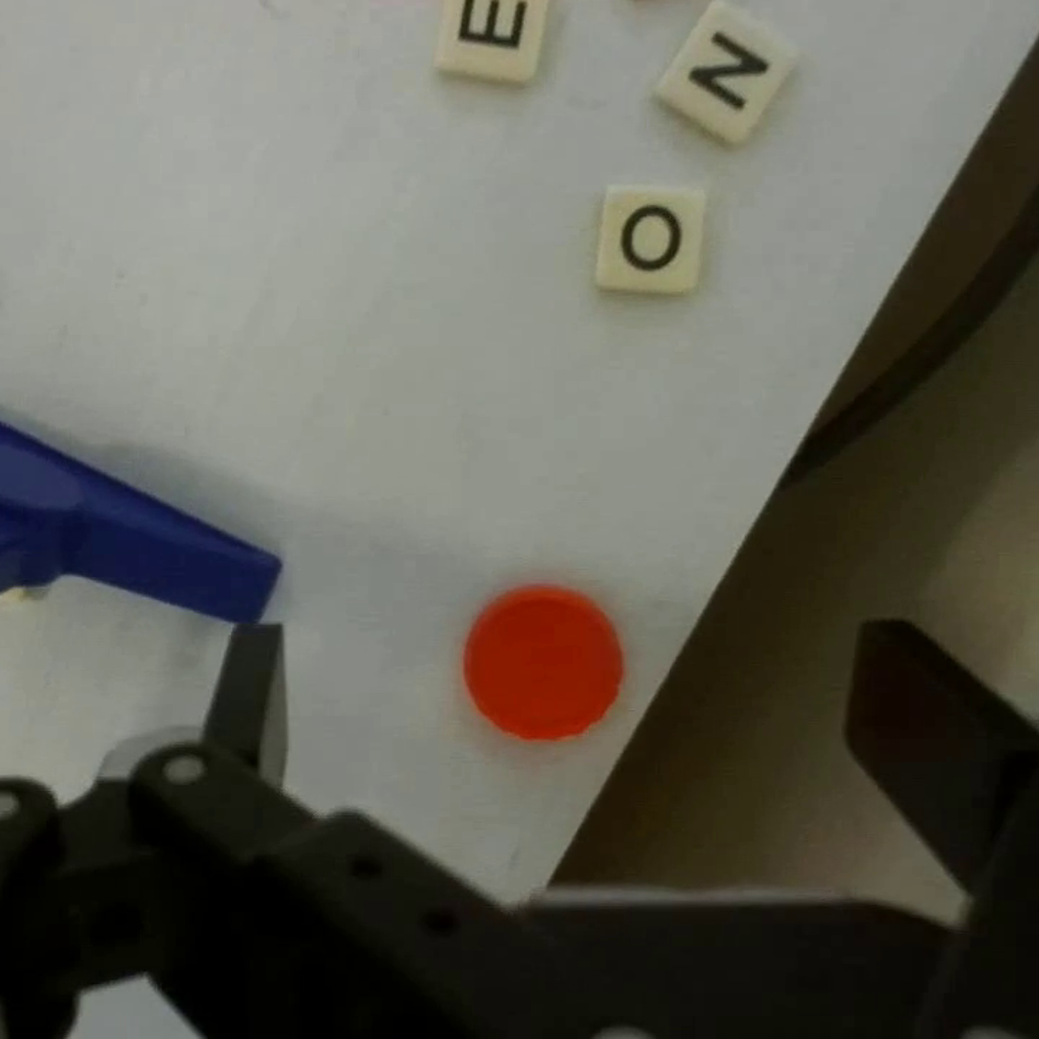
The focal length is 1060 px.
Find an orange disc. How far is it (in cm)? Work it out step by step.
Location: (546, 665)
Edges: (463, 663), (622, 663)
Size in the image = 622 - 463 = 159 px
True size ~ 3.2 cm
Depth = focal length * true size / size in the image = 1060 * 3.2 / 159 = 21.3 cm
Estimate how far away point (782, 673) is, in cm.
29.1
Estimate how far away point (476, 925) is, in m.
0.084
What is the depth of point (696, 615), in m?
0.213
